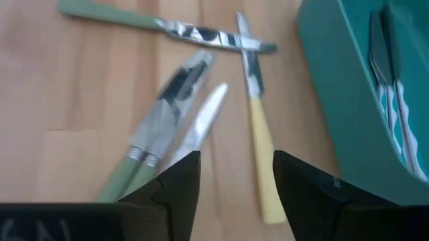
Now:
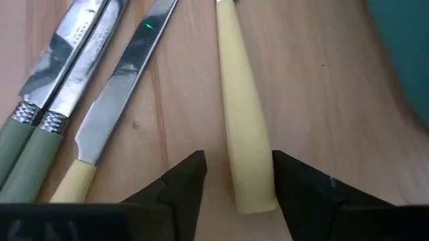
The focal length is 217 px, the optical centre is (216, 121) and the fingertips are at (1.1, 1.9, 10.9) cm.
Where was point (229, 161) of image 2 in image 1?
[259, 189]
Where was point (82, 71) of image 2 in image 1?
[169, 131]
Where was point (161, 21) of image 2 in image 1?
[216, 108]
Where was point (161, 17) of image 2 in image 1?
[216, 105]
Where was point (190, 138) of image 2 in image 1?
[232, 179]
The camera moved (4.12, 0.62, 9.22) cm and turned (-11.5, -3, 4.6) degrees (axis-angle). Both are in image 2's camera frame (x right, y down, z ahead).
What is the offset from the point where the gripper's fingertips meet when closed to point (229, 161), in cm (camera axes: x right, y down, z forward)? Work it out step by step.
Same point in image 1: (259, 189)
Lens distortion: small
Without the rotation = (259, 189) rotated by (11.5, 3, -4.6) degrees = (272, 140)
Shift in x = 272 - 229 = 43 px
Pixels from centre = 272 - 216 = 56 px
Depth = (focal length * move right - pixels from centre * move ahead) / shift = (217 * 4.12 - 56 * 9.22) / 43 = (894.04 - 516.32) / 43 = 377.72 / 43 = 8.8 cm
Right of the camera = (x - centre x) * depth / focal length = (229 - 216) * 8.8 / 217 = 0.5 cm
Down from the camera = (y - centre y) * depth / focal length = (161 - 121) * 8.8 / 217 = 1.6 cm
Offset = (right, down, depth) - fingertips = (0.5, 1.6, 8.8) - (1.1, 1.9, 10.9) = (-0.6, -0.3, -2.1) cm
Between the fingers? yes
